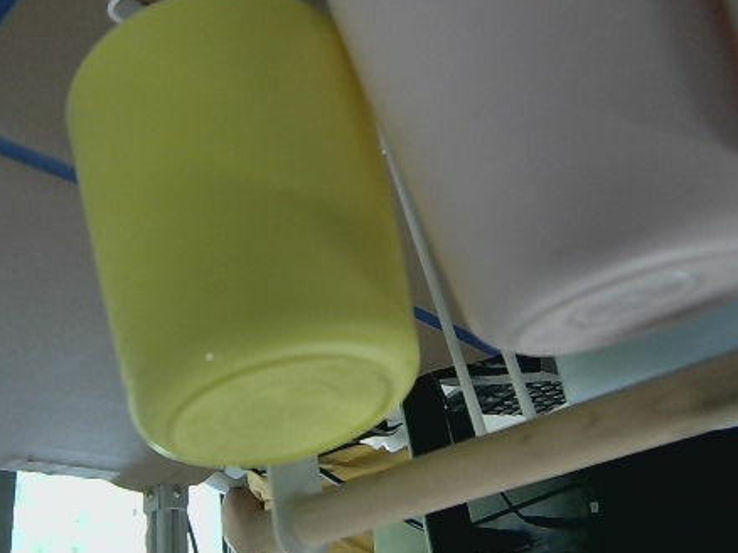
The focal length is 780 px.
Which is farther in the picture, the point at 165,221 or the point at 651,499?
the point at 651,499

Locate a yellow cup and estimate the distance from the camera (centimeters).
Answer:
(240, 221), 13.9 centimeters

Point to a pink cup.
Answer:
[540,85]

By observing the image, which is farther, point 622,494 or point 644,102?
point 622,494

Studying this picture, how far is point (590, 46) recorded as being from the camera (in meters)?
0.116

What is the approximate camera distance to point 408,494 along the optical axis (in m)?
0.190

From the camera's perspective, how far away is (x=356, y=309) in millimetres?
140

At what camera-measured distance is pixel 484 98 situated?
125mm

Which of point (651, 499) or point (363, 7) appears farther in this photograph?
point (651, 499)

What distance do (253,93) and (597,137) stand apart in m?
0.066

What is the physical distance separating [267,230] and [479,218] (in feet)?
0.125

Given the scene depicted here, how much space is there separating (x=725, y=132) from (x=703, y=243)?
0.054ft

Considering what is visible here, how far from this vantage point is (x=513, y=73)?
122mm

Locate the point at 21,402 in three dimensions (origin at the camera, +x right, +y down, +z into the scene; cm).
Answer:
(-24.5, 8.9, 53.9)

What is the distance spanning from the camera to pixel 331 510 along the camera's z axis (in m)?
0.203

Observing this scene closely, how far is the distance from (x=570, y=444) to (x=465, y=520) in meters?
0.511

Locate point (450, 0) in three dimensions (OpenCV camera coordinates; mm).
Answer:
(14, -46, 129)

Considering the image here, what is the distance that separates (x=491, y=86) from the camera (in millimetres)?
124

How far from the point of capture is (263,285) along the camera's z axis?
136 mm
